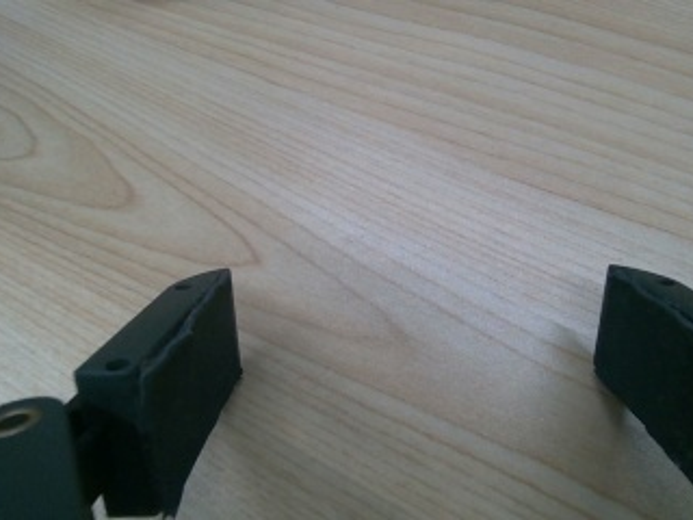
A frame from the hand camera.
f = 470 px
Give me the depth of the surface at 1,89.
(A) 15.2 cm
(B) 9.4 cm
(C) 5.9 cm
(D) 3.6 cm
(A)
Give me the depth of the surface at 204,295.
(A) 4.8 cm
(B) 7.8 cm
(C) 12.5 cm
(B)
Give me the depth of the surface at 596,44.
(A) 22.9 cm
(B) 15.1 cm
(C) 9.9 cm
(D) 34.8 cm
(B)
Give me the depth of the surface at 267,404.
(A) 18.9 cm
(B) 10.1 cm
(B)
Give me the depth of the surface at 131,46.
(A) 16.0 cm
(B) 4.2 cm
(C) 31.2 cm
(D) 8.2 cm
(A)
